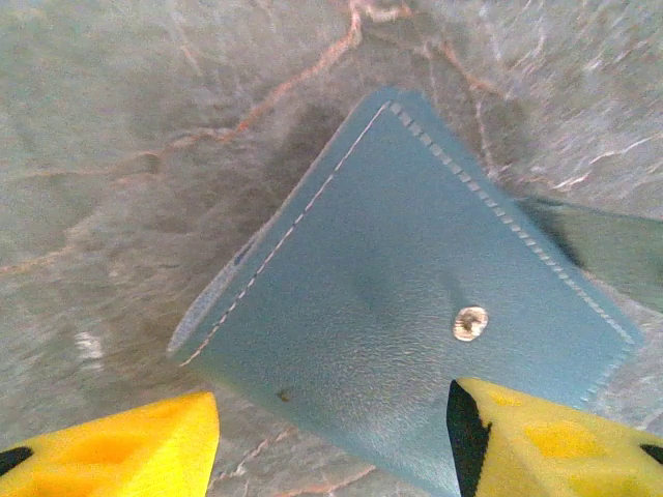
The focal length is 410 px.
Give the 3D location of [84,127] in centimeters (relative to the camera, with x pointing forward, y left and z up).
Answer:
(8.2, 4.9, 2.5)

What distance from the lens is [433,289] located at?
0.293 feet

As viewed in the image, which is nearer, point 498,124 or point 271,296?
point 271,296

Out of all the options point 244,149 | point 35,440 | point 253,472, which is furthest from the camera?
point 253,472

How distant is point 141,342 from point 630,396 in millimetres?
175

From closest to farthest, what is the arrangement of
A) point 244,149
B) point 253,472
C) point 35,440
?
point 35,440 → point 244,149 → point 253,472

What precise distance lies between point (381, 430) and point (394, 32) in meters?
0.09

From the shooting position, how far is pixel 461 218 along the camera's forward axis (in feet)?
0.28

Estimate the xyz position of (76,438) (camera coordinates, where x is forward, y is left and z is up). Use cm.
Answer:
(7.1, 4.4, -3.3)

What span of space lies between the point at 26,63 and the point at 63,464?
0.07m

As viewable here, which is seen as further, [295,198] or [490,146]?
[490,146]

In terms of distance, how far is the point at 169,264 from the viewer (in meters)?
0.09

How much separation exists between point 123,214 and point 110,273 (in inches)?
0.55

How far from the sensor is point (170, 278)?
95mm

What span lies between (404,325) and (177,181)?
0.06m

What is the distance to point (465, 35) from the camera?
9.7 cm

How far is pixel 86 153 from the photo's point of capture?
0.273 ft

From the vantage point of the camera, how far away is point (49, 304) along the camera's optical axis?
8.9 centimetres

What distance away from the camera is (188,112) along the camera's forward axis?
86 millimetres

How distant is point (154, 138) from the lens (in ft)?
0.28

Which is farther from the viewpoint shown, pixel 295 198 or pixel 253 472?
pixel 253 472

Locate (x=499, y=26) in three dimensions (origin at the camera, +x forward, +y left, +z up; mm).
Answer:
(99, -42, 55)

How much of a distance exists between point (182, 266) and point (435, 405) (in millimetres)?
69
